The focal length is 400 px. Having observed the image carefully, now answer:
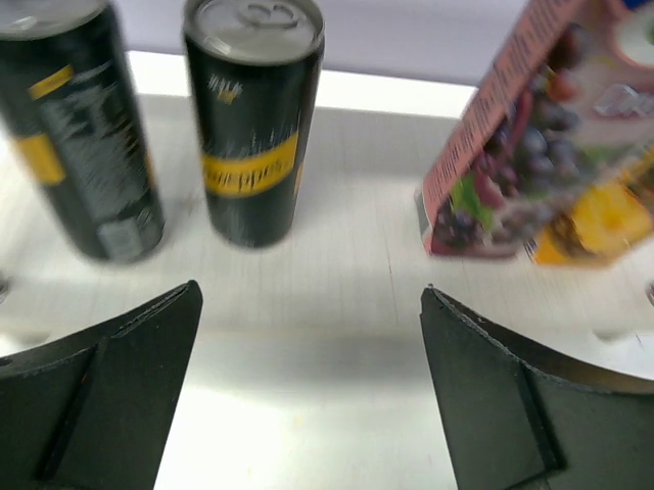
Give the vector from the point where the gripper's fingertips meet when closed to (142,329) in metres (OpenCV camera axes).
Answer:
(-0.041, 0.003, -0.047)

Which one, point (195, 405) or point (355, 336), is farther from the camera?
point (195, 405)

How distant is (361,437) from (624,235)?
0.713ft

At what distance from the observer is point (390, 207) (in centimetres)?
30.0

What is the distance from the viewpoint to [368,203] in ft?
0.98

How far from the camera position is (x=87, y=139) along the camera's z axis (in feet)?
0.55

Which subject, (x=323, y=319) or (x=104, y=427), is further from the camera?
(x=323, y=319)

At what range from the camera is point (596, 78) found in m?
0.15

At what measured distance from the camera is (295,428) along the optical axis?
275 millimetres

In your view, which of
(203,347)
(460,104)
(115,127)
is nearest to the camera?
(115,127)

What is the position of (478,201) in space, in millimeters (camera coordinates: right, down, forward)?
(88, -26, 228)

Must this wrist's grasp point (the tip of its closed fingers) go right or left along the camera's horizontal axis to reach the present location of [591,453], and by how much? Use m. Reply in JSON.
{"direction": "right", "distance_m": 0.044}

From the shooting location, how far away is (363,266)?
27.1cm

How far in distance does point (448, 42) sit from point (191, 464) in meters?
0.48

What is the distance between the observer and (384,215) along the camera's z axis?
296 mm

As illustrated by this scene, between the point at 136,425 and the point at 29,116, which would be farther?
the point at 29,116

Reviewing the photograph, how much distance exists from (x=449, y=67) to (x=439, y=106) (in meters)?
0.07

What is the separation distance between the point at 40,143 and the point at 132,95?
0.04m

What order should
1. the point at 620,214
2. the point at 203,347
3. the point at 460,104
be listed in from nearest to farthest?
the point at 620,214, the point at 203,347, the point at 460,104

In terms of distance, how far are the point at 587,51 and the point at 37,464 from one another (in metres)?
0.20

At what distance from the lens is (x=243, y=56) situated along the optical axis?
0.14 meters

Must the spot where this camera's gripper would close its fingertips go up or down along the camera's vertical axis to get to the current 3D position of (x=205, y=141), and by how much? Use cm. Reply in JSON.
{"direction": "up", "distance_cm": 6.7}

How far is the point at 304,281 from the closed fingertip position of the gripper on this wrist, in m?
0.11

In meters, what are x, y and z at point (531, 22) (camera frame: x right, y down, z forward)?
(0.089, -0.097, 0.171)

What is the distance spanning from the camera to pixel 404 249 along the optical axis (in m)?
0.28

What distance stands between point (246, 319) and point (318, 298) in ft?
0.15

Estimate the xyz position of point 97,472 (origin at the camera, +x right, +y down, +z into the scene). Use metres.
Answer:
(-0.048, 0.048, 0.084)
